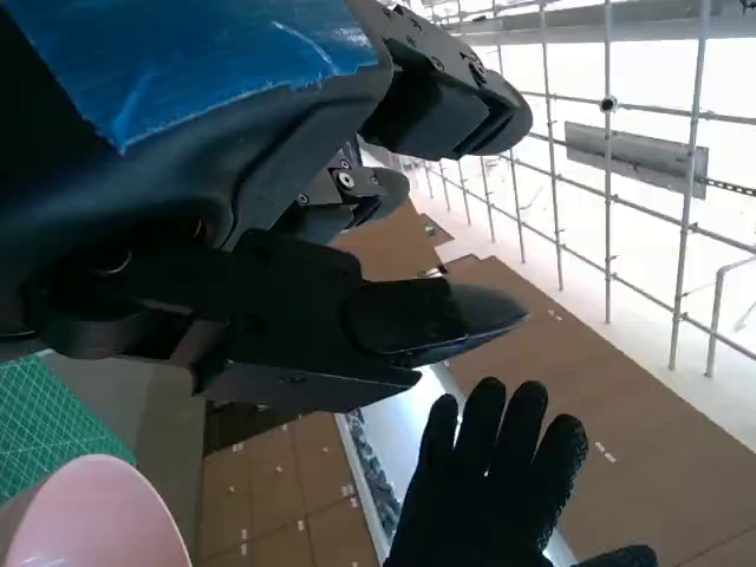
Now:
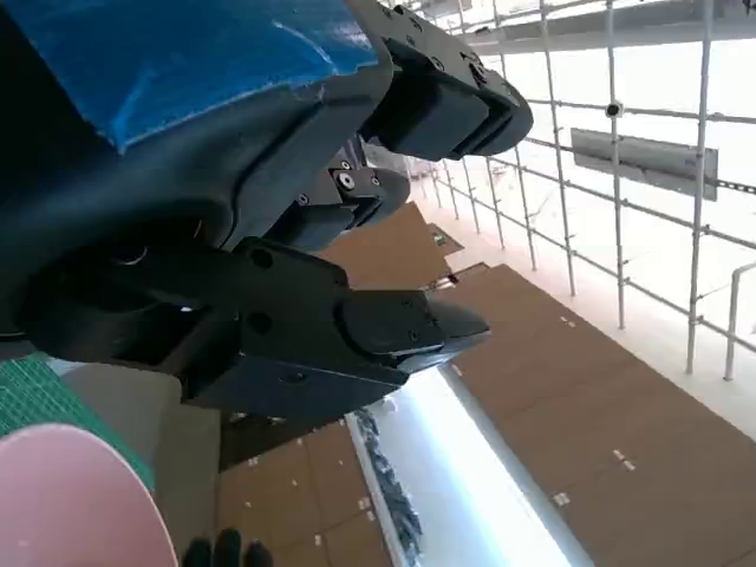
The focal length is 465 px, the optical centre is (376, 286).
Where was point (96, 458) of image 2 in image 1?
moved
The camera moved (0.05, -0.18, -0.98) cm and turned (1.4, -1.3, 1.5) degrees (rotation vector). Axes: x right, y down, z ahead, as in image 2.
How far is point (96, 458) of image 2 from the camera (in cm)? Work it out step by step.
Match in image 1: it moved, so can't triangulate
Depth by eye ≈ 29.4 cm
